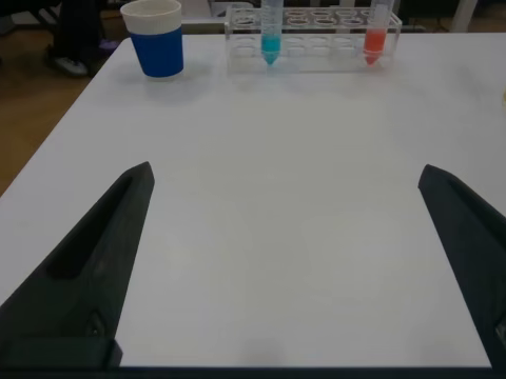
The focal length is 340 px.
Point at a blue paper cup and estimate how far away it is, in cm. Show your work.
Pixel: (152, 16)
Edges: (132, 39), (181, 37)
Apparent size = √((181 − 132)² + (39 − 37)²) = 49 px
Actual size ≈ 6.4 cm
Depth = focal length × actual size / apparent size = 340 × 6.4 / 49 = 44.4 cm
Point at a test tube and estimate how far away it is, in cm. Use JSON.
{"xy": [273, 36], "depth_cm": 46.3}
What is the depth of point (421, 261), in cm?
26.4
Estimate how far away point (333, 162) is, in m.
0.351
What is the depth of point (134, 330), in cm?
22.6
